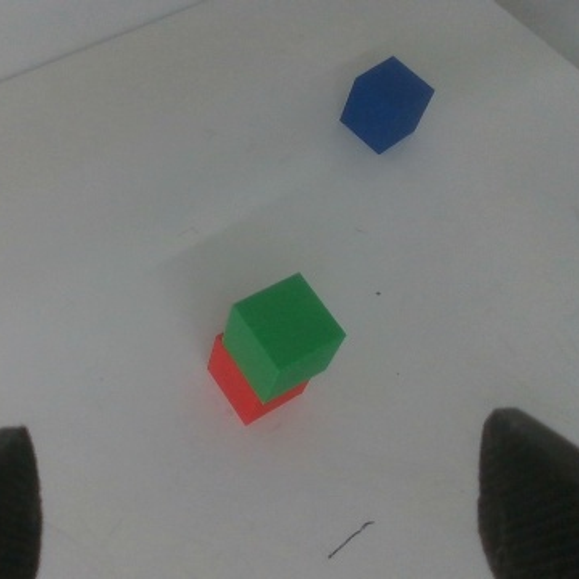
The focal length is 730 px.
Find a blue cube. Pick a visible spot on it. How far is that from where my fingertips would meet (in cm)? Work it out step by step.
Where the fingertips would meet: at (270, 467), depth ≈ 11.9 cm
Blue cube: at (385, 105), depth ≈ 62.0 cm
Forward = object depth - fingertip depth = 62.0 - 11.9 = 50.1 cm
Right of the fingertips ≈ 11.3 cm
Down from the fingertips ≈ -18.8 cm
Total distance = sqrt(forward^2 + right^2 + down^2) = sqrt(50.1^2 + 11.3^2 + (-18.8)^2) = 54.7 cm
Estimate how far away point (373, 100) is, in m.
0.627
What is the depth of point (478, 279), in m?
0.591
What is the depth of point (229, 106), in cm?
66.1
